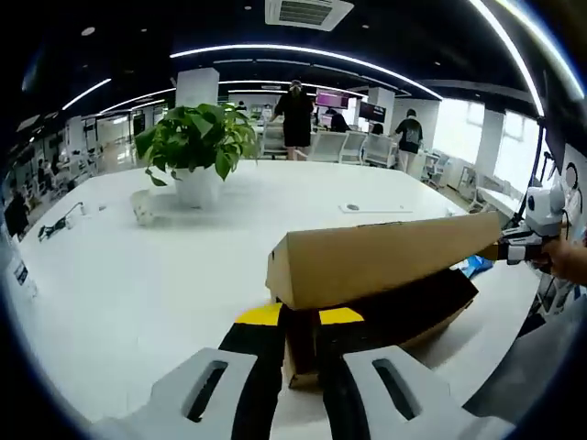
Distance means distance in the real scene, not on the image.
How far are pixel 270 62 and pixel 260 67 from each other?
55.2 centimetres

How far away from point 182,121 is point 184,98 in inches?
219.88

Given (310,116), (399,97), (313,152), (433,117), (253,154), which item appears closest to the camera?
(253,154)

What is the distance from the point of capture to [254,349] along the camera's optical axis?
6.3cm

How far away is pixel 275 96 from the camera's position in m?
5.69

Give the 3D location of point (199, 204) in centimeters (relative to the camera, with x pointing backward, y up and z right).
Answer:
(-50.8, 3.7, -29.4)

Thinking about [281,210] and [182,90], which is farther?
[182,90]

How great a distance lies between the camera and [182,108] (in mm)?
371

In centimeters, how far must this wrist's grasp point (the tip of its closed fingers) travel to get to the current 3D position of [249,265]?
24.2

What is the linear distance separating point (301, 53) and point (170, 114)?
5.09 m

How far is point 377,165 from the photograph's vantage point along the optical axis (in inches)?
128.22

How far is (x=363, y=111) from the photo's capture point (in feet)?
11.01

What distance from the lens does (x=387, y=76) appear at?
418.7 cm

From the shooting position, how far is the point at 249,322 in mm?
85

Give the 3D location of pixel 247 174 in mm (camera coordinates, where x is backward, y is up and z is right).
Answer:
(-796, 184, -229)

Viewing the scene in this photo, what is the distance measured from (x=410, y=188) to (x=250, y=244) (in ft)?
2.80

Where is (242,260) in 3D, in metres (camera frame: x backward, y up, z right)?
(-0.351, -0.082, -0.110)

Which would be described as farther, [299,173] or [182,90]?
[182,90]

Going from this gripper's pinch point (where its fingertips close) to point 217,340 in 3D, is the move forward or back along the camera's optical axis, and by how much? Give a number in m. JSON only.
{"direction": "forward", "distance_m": 0.082}

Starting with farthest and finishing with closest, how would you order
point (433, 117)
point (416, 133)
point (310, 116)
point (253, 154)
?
point (433, 117) > point (416, 133) > point (310, 116) > point (253, 154)

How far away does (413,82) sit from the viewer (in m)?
3.62

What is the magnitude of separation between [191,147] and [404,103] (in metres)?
7.39

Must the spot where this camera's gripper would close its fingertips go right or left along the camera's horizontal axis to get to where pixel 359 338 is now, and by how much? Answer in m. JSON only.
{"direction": "right", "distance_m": 0.027}

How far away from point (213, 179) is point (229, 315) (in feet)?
1.26

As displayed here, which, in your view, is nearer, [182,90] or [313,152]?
[313,152]

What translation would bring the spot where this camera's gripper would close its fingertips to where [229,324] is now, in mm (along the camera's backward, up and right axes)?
(-108, -101, -98)

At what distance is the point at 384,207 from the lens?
0.62 m
